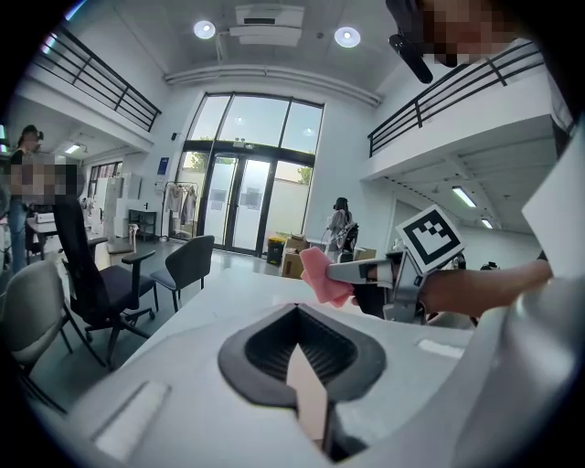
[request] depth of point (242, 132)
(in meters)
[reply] Around 2.80 metres
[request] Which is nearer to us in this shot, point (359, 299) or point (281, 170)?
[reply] Point (359, 299)
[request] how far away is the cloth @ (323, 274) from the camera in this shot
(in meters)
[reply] Around 0.22 metres
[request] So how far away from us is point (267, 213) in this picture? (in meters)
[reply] Around 3.11 metres
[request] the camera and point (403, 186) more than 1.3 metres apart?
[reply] Yep
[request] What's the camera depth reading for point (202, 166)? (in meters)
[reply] Around 2.80 metres
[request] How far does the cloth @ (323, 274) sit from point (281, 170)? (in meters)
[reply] Around 3.28 metres
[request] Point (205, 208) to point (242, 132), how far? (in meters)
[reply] Around 2.09 metres
